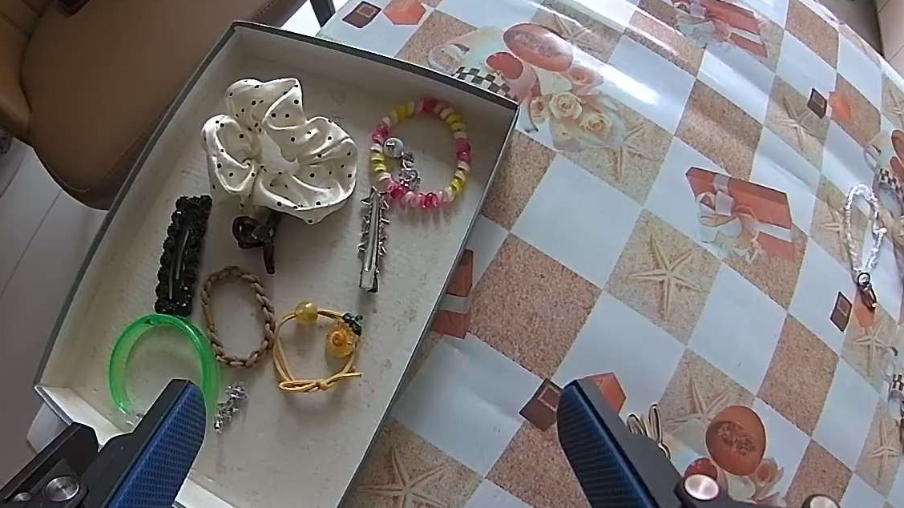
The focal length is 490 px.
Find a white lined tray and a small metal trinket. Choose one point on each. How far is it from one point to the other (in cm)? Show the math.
White lined tray: at (269, 483), depth ≈ 25.2 cm
Small metal trinket: at (376, 223), depth ≈ 27.7 cm
Gap in the image plane ≈ 15.8 cm
Depth gap = 27.7 - 25.2 = 2.5 cm
Distance = √(gap in the image plane² + depth gap²) = √(15.8² + 2.5²) = 16.0 cm
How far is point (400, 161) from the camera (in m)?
0.293
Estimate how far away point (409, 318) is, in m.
0.270
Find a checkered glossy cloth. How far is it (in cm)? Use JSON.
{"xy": [656, 244], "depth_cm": 26.6}
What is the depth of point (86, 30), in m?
0.546
